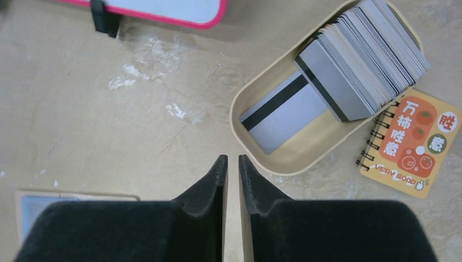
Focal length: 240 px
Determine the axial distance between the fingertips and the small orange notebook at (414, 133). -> 0.076 m.
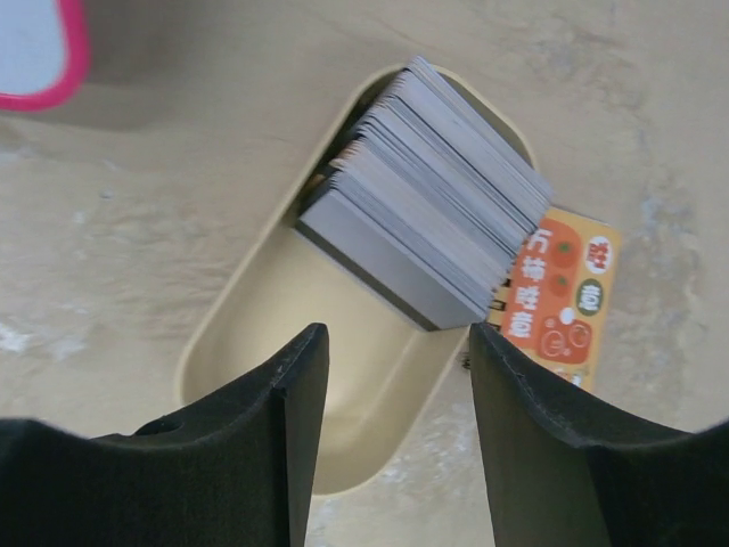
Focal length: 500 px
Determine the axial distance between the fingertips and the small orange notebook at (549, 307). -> 0.079 m.
